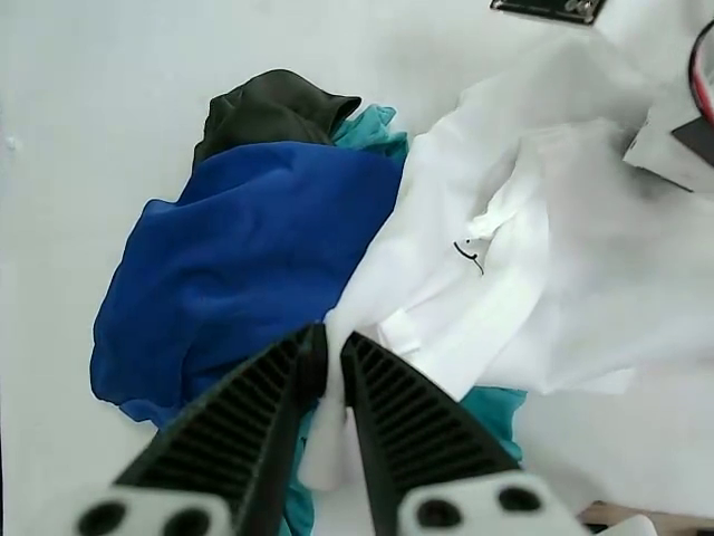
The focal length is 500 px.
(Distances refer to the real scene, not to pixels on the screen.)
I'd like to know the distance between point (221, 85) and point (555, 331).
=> Roughly 28.9 centimeters
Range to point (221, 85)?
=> Roughly 37.8 centimeters
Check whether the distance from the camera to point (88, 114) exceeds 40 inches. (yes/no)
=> No
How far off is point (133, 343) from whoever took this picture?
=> Roughly 29.6 centimeters
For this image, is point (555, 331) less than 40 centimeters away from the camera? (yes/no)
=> Yes
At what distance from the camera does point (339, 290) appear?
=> Roughly 28.4 centimeters
